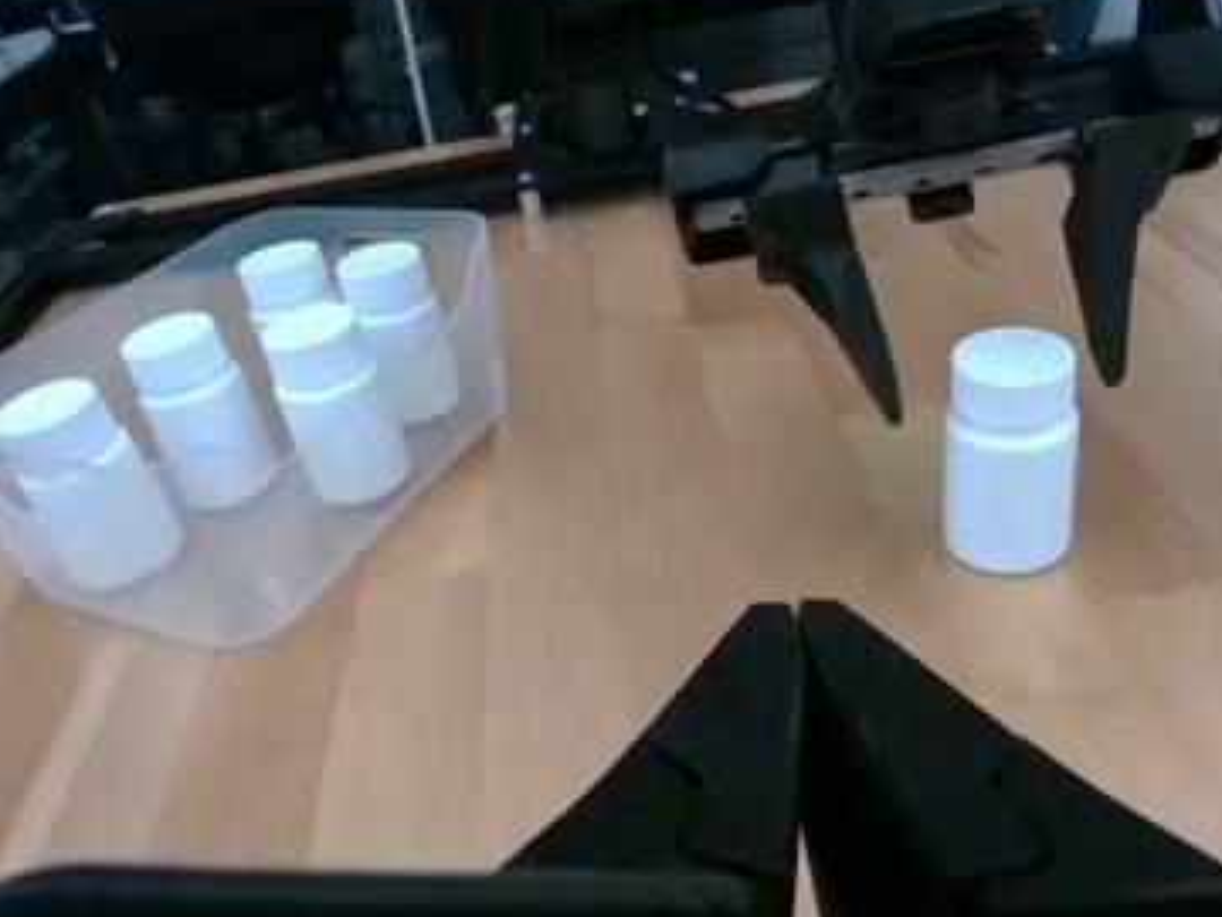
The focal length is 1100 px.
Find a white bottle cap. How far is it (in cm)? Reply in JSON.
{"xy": [381, 270], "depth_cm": 43.4}
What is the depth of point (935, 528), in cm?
37.7
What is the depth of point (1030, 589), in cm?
34.4
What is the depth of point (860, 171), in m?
0.35
